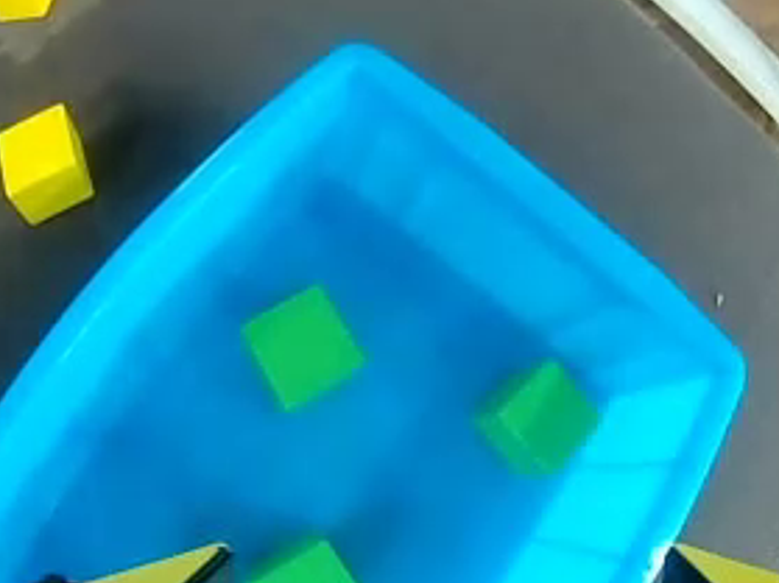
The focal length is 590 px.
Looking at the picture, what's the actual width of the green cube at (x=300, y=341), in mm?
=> 29 mm
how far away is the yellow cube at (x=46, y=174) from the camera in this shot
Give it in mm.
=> 162 mm
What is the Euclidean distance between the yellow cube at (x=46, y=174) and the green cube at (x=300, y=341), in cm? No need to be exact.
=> 12 cm
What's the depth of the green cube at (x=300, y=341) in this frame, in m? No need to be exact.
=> 0.17 m
